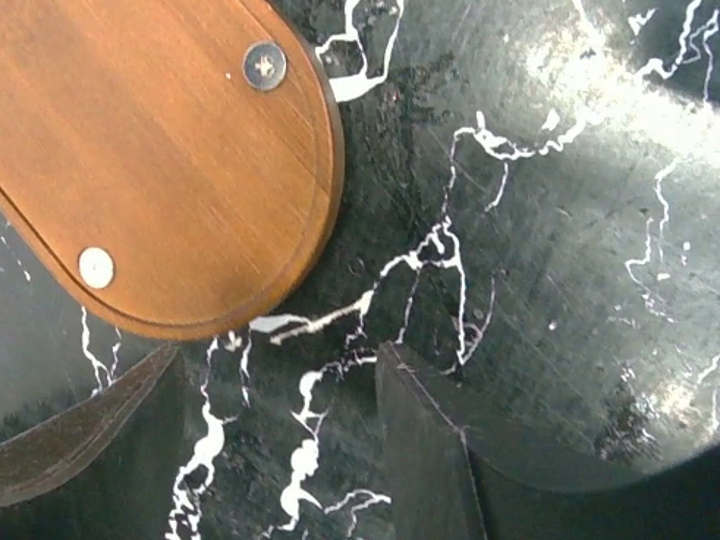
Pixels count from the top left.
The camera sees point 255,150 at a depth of sixteen centimetres.
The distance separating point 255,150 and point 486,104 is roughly six centimetres.
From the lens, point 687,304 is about seventeen centimetres away.
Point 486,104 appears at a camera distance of seventeen centimetres.
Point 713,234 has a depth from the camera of seventeen centimetres.
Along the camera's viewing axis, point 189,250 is seventeen centimetres out.
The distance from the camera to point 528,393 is eighteen centimetres.
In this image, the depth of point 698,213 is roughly seventeen centimetres.
